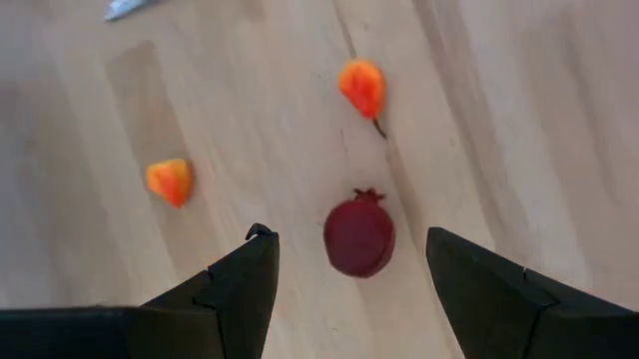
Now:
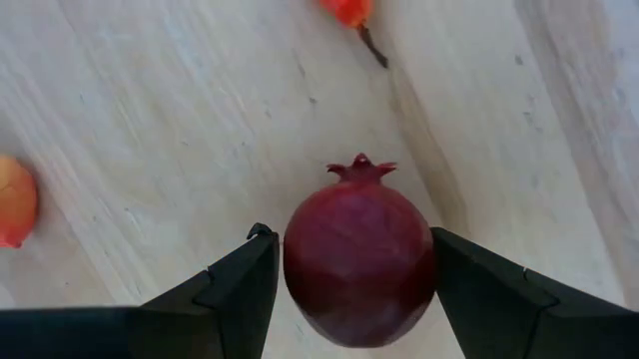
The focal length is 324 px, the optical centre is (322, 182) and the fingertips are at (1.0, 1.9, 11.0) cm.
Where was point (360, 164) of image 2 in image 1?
[370, 193]
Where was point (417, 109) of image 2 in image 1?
[399, 161]
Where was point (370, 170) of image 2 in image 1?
[374, 196]
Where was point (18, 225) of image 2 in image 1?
[181, 196]
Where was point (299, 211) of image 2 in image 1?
[334, 210]
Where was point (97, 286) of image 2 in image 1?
[212, 237]
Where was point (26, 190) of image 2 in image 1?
[187, 178]
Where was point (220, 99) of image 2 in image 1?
[298, 145]
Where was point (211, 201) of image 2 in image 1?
[284, 196]
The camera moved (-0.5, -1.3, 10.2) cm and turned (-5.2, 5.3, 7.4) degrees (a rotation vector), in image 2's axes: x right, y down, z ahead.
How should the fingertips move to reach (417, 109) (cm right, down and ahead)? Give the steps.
Match in image 1: (399, 161)
Lens distortion: small
With the camera's turn undone = (399, 161) rotated by (5.2, -5.3, -7.4) degrees = (363, 124)
Parallax in x = 363 - 417 = -54 px
Pixels from centre = 363 - 322 = 41 px
Depth = (focal length × move right - pixels from centre × move ahead) / parallax = (324 × (-0.5) - 41 × 10.2) / (-54) = (-162 - 418.2) / (-54) = -580.2 / (-54) = 10.7 cm
Right of the camera = (x - centre x) × depth / focal length = (417 - 322) × 10.7 / 324 = 3.1 cm
Down from the camera = (y - centre y) × depth / focal length = (109 - 182) × 10.7 / 324 = -2.4 cm
From the fingertips = (right, down, depth) - fingertips = (3.1, -2.4, 10.7) - (1.0, 1.9, 11.0) = (2.1, -4.3, -0.3) cm
Between the fingers? no
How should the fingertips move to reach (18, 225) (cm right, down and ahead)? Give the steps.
Match in image 1: (181, 196)
Lens distortion: small
With the camera's turn undone = (181, 196) rotated by (5.2, -5.3, -7.4) degrees = (145, 187)
Parallax in x = 145 - 18 = 127 px
Pixels from centre = 145 - 322 = -177 px
Depth = (focal length × move right - pixels from centre × move ahead) / parallax = (324 × (-0.5) - (-177) × 10.2) / 127 = (-162 - (-1805.4)) / 127 = 1643.4 / 127 = 12.9 cm
Right of the camera = (x - centre x) × depth / focal length = (18 - 322) × 12.9 / 324 = -12.1 cm
Down from the camera = (y - centre y) × depth / focal length = (225 - 182) × 12.9 / 324 = 1.7 cm
From the fingertips = (right, down, depth) - fingertips = (-12.1, 1.7, 12.9) - (1.0, 1.9, 11.0) = (-13.1, -0.2, 1.9) cm
Between the fingers? no
